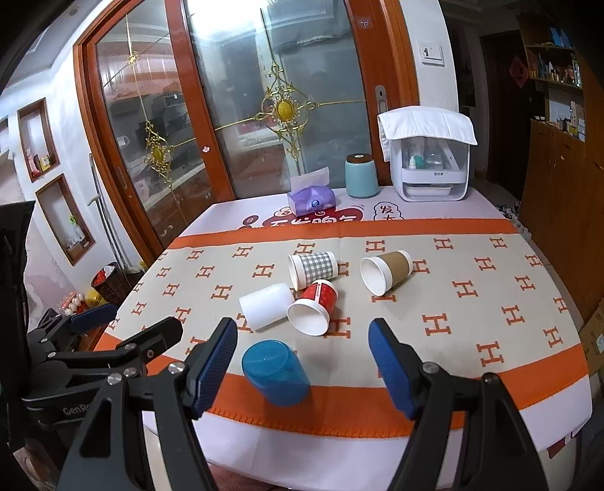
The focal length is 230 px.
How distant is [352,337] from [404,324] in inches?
3.63

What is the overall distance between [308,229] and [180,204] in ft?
2.91

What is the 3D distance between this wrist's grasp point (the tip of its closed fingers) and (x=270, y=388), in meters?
0.16

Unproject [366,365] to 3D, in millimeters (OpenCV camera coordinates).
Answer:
(95, 155, 309)

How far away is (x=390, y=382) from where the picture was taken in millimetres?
84

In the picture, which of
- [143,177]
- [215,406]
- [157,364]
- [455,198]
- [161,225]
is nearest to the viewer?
[215,406]

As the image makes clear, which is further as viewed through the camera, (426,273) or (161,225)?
(161,225)

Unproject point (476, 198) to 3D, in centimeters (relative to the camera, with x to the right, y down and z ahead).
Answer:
(61.4, -21.8, 62.3)

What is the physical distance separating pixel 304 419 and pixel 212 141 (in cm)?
95.1

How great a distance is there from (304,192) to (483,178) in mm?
2996

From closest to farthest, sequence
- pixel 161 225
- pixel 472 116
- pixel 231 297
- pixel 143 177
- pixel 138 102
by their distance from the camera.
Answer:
pixel 231 297
pixel 138 102
pixel 143 177
pixel 161 225
pixel 472 116

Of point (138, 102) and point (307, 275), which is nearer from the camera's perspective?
point (307, 275)

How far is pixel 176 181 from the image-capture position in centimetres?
100.3

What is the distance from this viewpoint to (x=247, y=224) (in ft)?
2.42

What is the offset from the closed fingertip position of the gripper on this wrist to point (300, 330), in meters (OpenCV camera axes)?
(-0.005, 0.082, 0.248)

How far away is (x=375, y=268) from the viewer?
40.9 cm

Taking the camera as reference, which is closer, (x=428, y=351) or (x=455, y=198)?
(x=428, y=351)

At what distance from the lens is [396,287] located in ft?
1.36

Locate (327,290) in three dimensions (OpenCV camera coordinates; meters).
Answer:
(0.041, 0.050, 0.375)

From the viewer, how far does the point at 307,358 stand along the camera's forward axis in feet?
1.11

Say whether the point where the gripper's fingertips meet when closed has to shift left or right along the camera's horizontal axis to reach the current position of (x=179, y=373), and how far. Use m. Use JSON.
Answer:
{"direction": "left", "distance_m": 0.048}

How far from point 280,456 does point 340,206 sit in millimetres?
671

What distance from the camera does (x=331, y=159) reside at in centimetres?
82.2

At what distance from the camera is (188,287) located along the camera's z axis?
0.53m

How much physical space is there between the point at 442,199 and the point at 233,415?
2.586 feet

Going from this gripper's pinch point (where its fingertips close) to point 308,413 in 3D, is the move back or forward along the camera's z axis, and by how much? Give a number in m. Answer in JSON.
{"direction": "forward", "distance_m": 0.137}

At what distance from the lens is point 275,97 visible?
68.0cm
